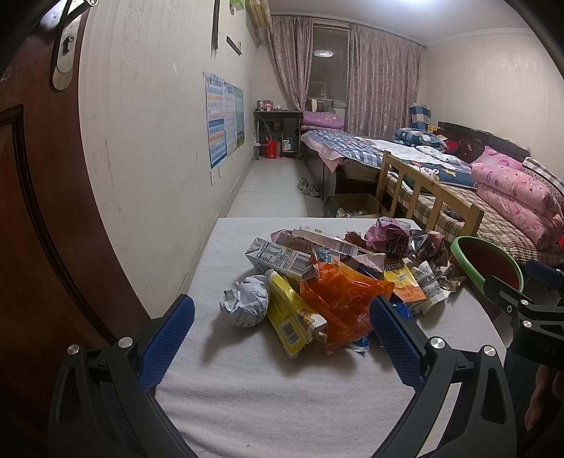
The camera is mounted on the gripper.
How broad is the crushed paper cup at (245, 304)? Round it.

Best guess: 6 centimetres.

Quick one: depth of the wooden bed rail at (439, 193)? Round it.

Close to 63 centimetres.

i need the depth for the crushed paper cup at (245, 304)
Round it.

Close to 26 centimetres.

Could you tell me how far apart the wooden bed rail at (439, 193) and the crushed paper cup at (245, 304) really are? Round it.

Approximately 76 centimetres.

